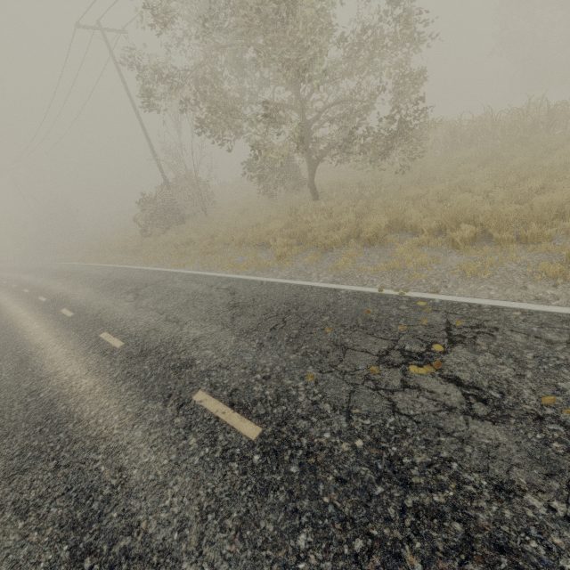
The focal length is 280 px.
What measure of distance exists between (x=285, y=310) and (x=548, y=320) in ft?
13.9

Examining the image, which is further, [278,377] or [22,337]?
[22,337]

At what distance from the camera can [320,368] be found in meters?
4.30

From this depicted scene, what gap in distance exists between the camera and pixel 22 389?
6.66m

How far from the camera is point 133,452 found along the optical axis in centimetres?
400

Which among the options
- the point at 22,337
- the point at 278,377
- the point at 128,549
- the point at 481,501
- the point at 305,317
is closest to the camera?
the point at 481,501

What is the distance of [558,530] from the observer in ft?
6.95

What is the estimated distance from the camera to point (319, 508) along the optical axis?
2713 millimetres

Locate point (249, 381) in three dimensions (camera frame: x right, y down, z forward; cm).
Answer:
(-56, 153, 450)

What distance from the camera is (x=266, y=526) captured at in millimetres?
2719

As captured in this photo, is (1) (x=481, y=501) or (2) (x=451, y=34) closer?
(1) (x=481, y=501)

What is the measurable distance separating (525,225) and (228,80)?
543 inches

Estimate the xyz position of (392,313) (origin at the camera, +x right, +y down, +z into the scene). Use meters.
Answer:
(1.88, 0.51, 4.98)

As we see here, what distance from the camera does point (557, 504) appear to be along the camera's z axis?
2.24 metres

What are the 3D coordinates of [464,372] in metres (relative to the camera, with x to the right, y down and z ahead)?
(2.22, 1.08, 3.52)

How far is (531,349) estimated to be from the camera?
11.6ft

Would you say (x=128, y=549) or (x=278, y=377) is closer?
(x=128, y=549)

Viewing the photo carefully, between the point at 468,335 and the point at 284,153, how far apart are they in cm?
828

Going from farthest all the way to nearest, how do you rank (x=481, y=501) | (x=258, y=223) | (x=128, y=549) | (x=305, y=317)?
(x=258, y=223), (x=305, y=317), (x=128, y=549), (x=481, y=501)

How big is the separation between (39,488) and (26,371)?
478cm
